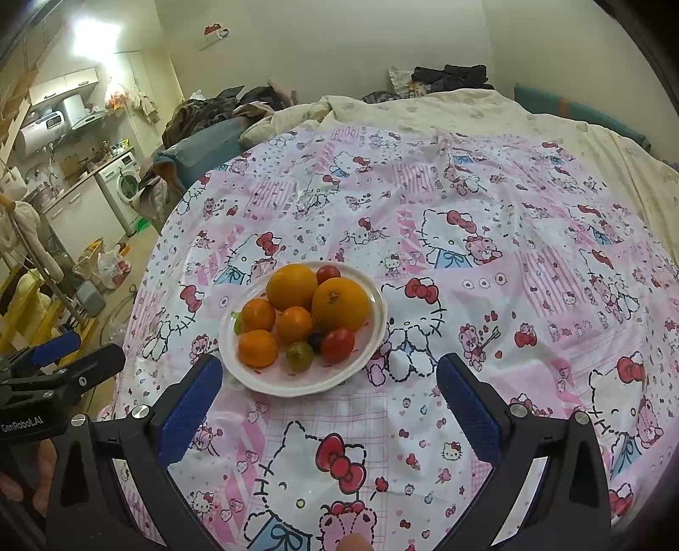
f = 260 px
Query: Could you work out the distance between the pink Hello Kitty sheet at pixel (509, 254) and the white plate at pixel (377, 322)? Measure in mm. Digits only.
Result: 201
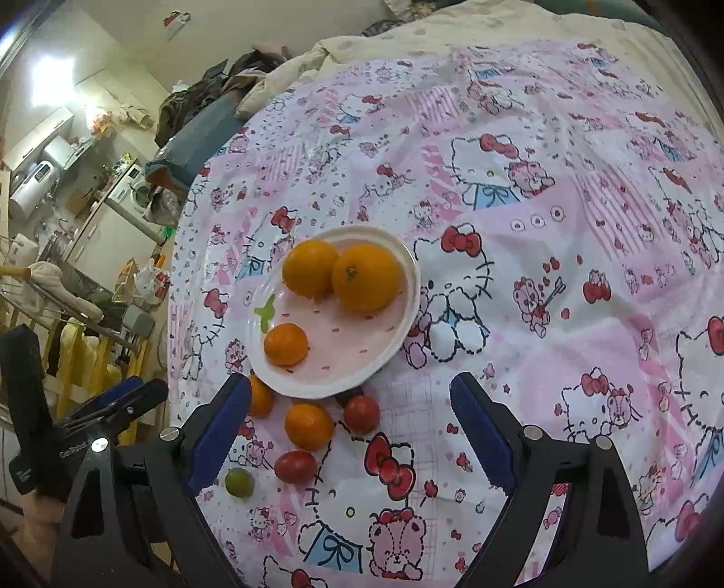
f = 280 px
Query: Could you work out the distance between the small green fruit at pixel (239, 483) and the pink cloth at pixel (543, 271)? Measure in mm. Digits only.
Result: 341
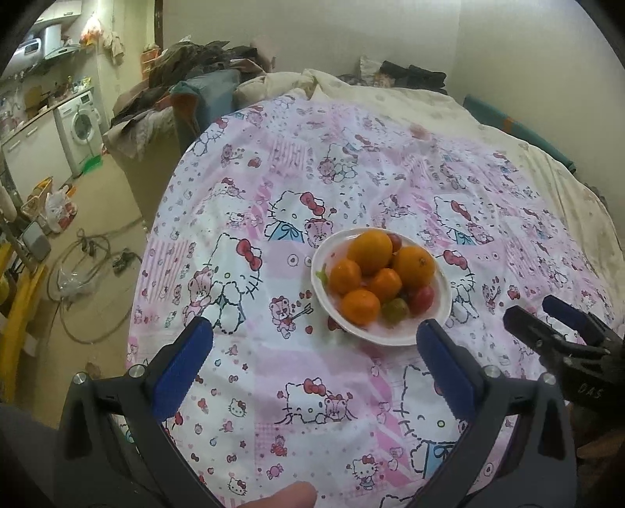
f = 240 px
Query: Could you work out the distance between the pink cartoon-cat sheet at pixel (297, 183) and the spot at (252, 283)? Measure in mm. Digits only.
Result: 247
